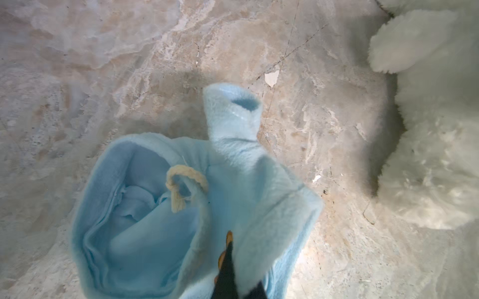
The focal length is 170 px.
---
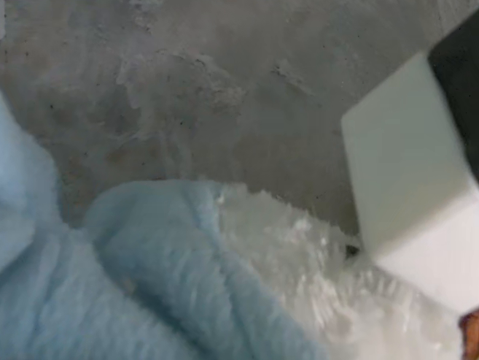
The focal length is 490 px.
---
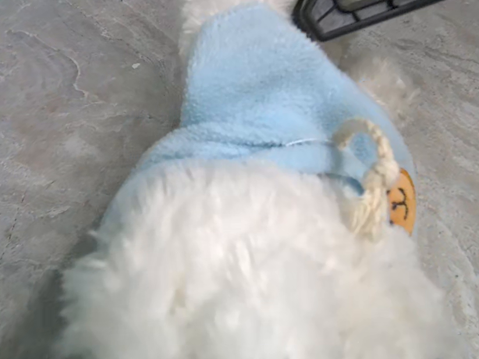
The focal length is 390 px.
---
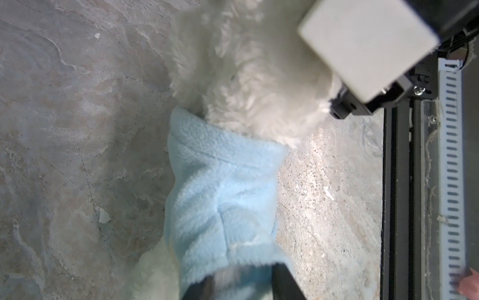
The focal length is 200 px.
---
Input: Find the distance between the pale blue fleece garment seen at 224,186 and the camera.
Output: About 4.0 in from the camera.
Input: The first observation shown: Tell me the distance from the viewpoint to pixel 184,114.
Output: Depth: 6.3 in.
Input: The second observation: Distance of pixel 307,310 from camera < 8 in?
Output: yes
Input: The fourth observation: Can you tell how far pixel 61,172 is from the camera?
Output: Close to 11.0 in.
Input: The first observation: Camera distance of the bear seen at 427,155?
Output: It's about 6.0 in away.
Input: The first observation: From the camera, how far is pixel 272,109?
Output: Roughly 7.0 in.
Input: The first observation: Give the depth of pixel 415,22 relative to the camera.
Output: Approximately 5.7 in.
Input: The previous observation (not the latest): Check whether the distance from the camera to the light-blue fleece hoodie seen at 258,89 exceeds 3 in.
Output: yes
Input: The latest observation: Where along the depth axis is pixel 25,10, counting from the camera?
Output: 12.1 in from the camera.
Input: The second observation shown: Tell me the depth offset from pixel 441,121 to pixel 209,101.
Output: That's about 6.2 in.
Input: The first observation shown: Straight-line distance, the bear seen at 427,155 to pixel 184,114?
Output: Estimated: 8.9 in.
